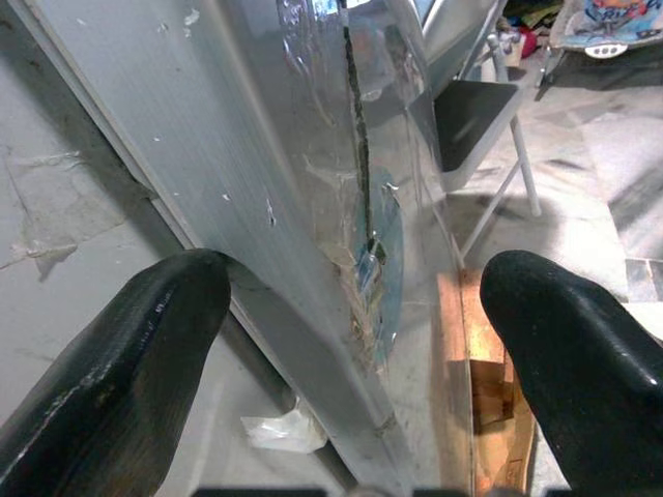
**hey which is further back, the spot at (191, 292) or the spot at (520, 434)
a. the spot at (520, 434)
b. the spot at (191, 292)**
a. the spot at (520, 434)

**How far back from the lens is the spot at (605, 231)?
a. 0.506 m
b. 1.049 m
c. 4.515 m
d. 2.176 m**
b. 1.049 m

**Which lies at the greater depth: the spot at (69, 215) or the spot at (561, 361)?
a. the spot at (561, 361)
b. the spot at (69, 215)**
b. the spot at (69, 215)

